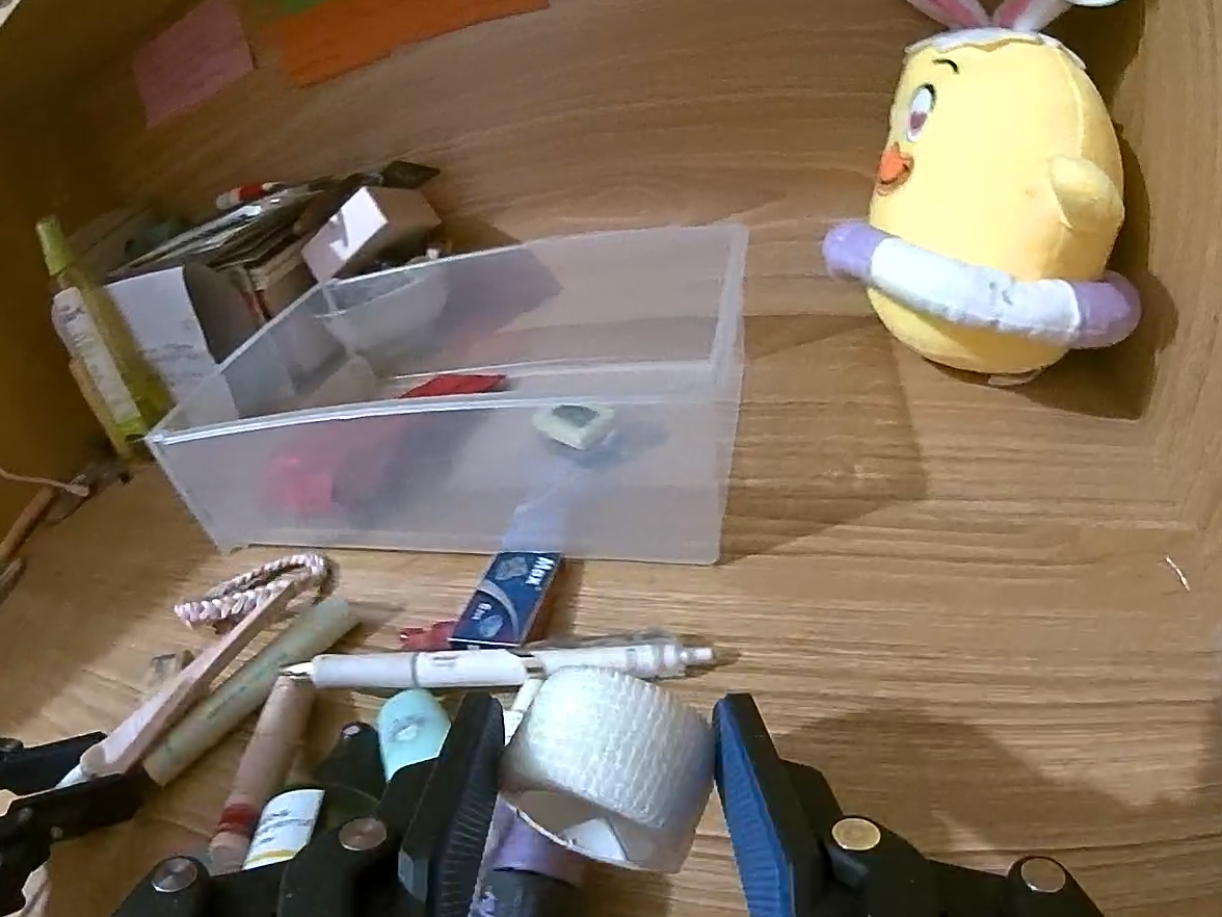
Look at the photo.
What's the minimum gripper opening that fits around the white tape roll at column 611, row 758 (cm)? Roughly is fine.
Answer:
4 centimeters.
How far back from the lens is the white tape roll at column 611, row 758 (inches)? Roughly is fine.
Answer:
4 inches.
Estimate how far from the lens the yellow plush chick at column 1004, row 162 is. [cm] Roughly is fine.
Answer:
18 centimeters.
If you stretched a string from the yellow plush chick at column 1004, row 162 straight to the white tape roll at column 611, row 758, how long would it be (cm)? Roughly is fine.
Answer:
26 centimeters.
